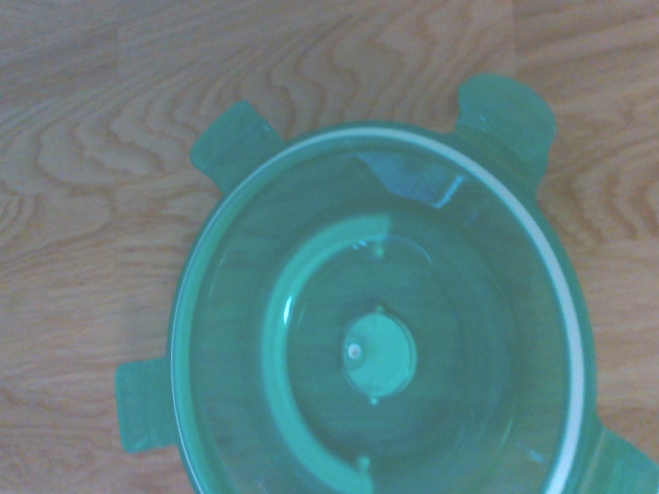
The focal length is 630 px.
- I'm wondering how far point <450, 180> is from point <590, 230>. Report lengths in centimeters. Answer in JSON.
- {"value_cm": 5.0}
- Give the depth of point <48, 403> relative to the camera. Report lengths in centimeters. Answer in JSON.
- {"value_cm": 33.1}
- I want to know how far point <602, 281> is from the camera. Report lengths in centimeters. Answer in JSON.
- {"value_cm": 21.5}
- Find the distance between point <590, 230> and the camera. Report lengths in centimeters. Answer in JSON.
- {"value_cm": 21.8}
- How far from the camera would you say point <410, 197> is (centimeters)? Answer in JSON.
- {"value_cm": 23.8}
